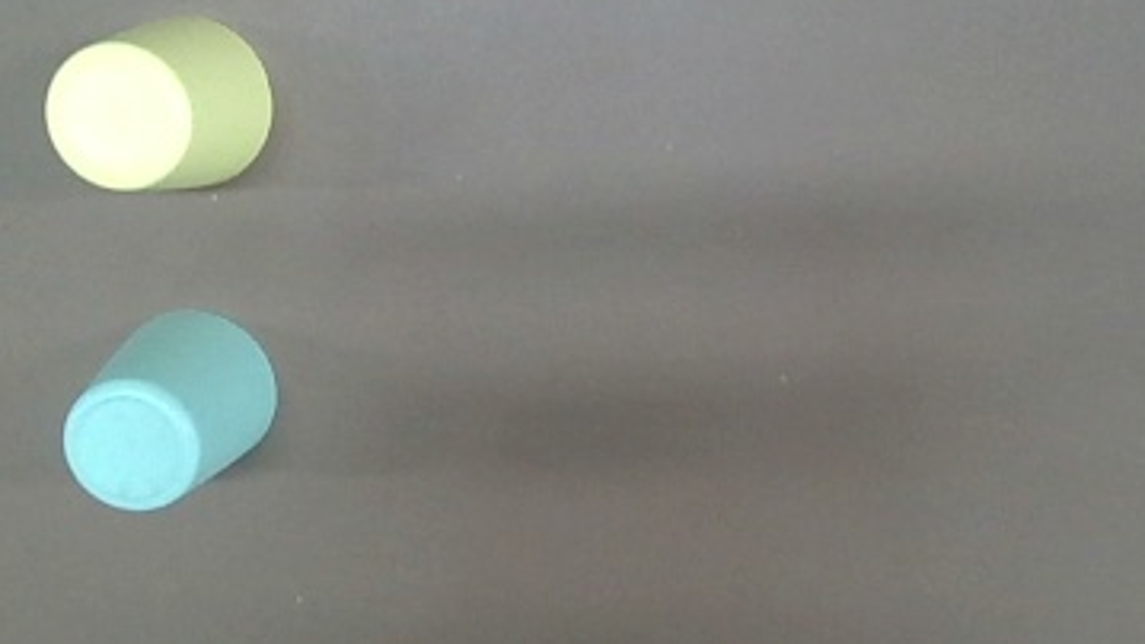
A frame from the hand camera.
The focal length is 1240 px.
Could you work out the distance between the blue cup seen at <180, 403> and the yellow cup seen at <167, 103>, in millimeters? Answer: 120 millimeters
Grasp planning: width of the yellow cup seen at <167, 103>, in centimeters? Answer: 6.4 centimeters
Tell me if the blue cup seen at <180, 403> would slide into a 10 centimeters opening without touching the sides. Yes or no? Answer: yes
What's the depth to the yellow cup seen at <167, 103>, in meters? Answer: 0.468 meters
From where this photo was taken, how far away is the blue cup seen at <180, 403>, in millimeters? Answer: 497 millimeters
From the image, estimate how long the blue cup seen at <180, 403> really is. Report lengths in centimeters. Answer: 9.9 centimeters
